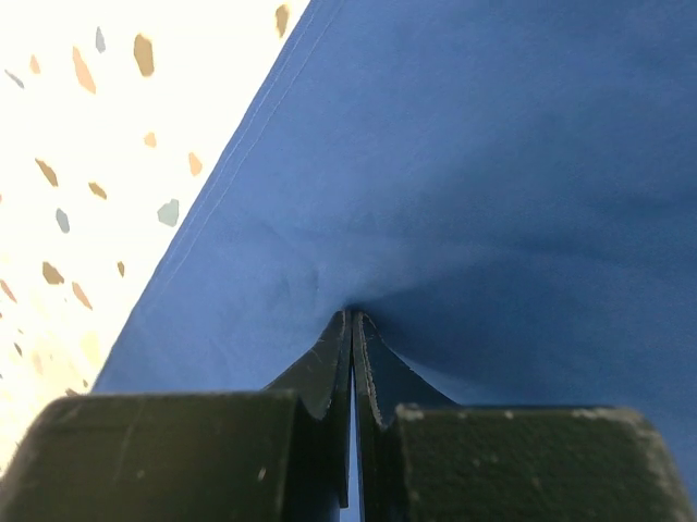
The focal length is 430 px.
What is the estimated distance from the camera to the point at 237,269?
16.9 cm

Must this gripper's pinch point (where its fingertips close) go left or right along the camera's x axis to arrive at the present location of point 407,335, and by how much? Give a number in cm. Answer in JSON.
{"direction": "right", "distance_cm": 1.8}

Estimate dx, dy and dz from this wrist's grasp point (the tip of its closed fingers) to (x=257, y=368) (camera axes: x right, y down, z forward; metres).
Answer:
(-0.042, 0.026, 0.037)

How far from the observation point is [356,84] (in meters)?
0.120

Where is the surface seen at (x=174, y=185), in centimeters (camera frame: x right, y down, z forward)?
(-7.4, -3.3, 17.2)

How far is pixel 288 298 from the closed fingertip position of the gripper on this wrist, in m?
0.028

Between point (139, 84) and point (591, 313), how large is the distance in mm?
173

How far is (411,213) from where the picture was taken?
0.413 feet

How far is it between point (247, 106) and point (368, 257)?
6.4 cm

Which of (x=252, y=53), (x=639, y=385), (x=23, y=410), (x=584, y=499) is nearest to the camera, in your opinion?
(x=584, y=499)

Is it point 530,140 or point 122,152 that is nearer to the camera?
point 530,140

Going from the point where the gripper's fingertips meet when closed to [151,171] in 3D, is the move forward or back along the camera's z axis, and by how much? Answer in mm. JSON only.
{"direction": "forward", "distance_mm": 26}

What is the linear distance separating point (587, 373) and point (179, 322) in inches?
6.74

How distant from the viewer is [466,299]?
12.7cm

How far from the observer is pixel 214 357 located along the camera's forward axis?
0.199 m

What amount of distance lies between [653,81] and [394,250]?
0.075m

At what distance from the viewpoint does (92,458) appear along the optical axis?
0.031 m

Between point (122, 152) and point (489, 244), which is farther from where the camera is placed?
point (122, 152)

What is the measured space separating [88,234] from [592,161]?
225mm

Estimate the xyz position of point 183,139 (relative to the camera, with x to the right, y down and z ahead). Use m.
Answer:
(-0.066, -0.048, 0.161)

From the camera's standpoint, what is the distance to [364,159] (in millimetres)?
127

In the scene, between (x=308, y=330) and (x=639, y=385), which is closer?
(x=639, y=385)

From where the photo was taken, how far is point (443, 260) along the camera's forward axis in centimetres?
12.6

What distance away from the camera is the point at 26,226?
0.802ft

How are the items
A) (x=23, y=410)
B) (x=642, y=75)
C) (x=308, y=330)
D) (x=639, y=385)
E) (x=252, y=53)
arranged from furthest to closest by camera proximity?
(x=23, y=410) > (x=308, y=330) > (x=252, y=53) > (x=639, y=385) > (x=642, y=75)

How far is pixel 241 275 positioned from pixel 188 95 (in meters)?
0.069

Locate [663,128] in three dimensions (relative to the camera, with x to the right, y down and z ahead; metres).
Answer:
(0.064, -0.029, 0.089)
